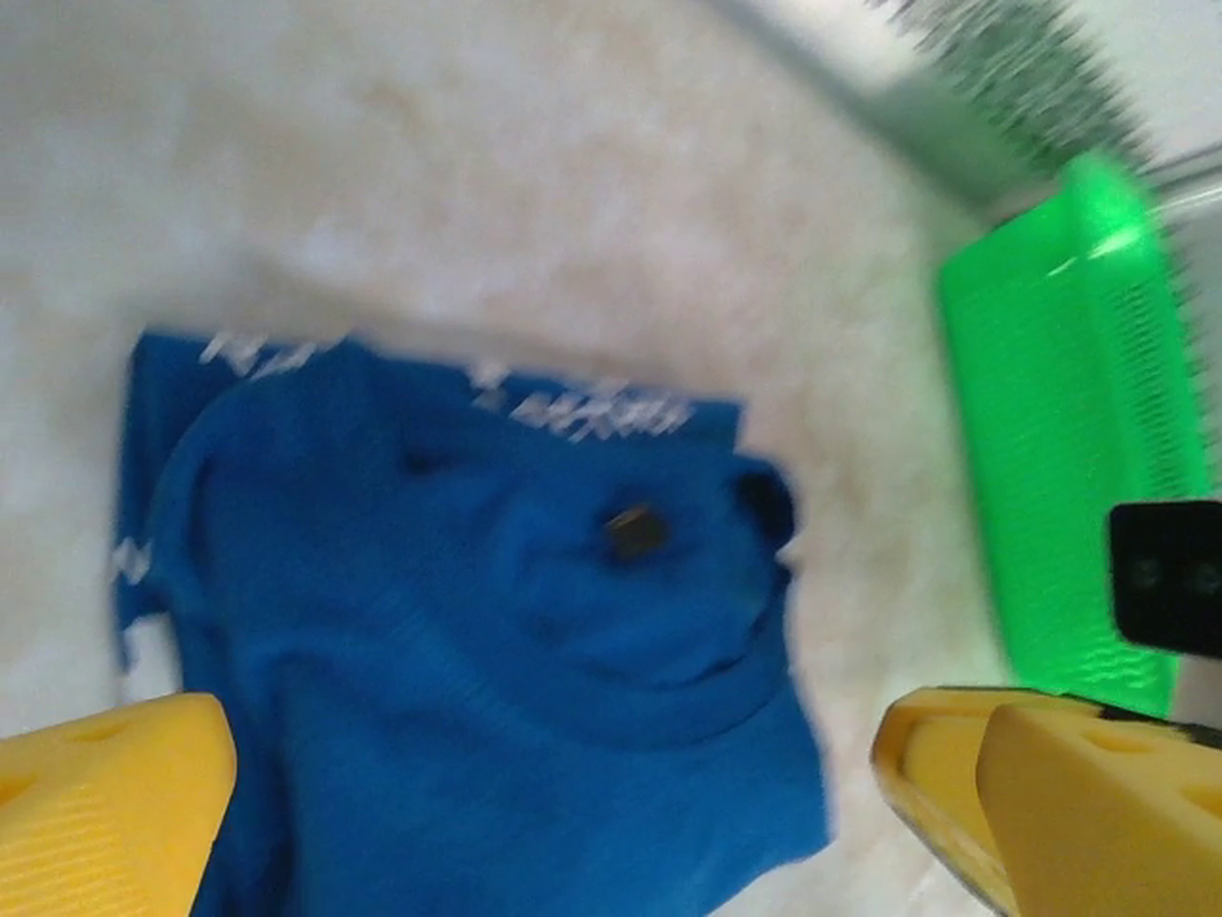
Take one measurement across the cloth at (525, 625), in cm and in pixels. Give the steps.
Actual span: about 18.2 cm
Edge pixels: (121, 625), (781, 625)
Apparent span = 781 - 121 = 660 px
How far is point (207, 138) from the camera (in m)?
0.187
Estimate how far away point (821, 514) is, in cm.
36.4
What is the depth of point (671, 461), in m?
0.217
